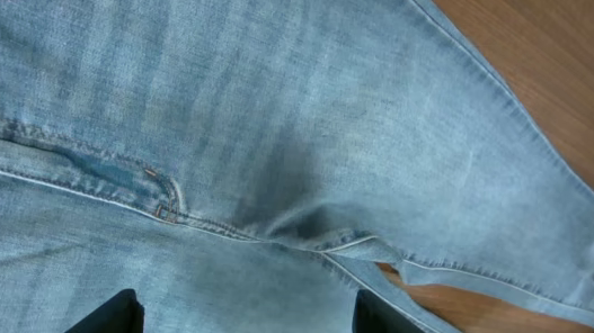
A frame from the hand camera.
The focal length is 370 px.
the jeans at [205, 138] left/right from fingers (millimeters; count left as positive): +29
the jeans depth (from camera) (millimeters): 249
